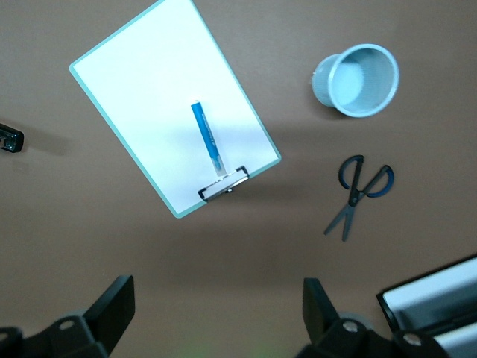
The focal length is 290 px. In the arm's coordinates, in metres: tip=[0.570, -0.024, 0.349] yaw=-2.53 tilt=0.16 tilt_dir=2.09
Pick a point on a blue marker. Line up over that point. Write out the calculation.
Blue marker: at (206, 132)
Going straight down, the gripper lands at: (234, 160)
Error right in the picture ≈ -0.046 m
Error up in the picture ≈ 0.051 m
Picture right, in the arm's axes = (cos(yaw), sin(yaw)) = (cos(-2.53), sin(-2.53)) = (-0.819, -0.574)
Picture up, in the arm's axes = (-sin(yaw), cos(yaw)) = (0.574, -0.819)
Move = error right × picture right + error up × picture up = -0.046 × (-0.819, -0.574) + 0.051 × (0.574, -0.819) = (0.067, -0.015) m
New position = tip + move = (0.570, -0.024) + (0.067, -0.015) = (0.637, -0.039) m
Distance to move = √(0.067² + (-0.015)²) = 0.069 m
Already lined up (within 0.02 m)? 0.069 ≥ 0.02, so no
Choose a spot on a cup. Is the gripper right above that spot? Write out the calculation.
Cup: at (355, 81)
Going straight down, the gripper lands at: (234, 160)
Error right in the picture ≈ 0.192 m
Error up in the picture ≈ 0.129 m
Picture right, in the arm's axes = (cos(yaw), sin(yaw)) = (cos(-2.53), sin(-2.53)) = (-0.819, -0.574)
Picture up, in the arm's axes = (-sin(yaw), cos(yaw)) = (0.574, -0.819)
Move = error right × picture right + error up × picture up = 0.192 × (-0.819, -0.574) + 0.129 × (0.574, -0.819) = (-0.083, -0.216) m
New position = tip + move = (0.570, -0.024) + (-0.083, -0.216) = (0.487, -0.240) m
Distance to move = √((-0.083)² + (-0.216)²) = 0.231 m
Lined up (within 0.02 m)? 0.231 ≥ 0.02, so no
